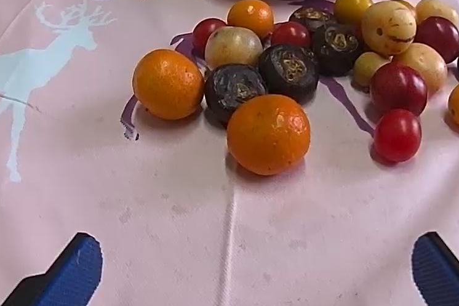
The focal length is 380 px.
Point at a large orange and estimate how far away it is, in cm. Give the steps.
Position in the image: (269, 127)
Endpoints: (227, 135), (310, 135)
Size in pixels = 310 - 227 = 83 px
True size ≈ 4.5 cm
Distance from the camera = focal length · true size / size in pixels = 380 · 4.5 / 83 = 20.6 cm
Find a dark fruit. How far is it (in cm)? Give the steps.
Position in the image: (290, 71)
Endpoints: (259, 60), (318, 81)
Size in pixels = √((318 - 259)² + (81 - 60)²) = 63 px
True size ≈ 4.2 cm
Distance from the camera = focal length · true size / size in pixels = 380 · 4.2 / 63 = 25.3 cm
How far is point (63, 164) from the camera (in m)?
0.219
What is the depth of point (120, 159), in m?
0.225
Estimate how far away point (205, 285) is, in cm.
17.1
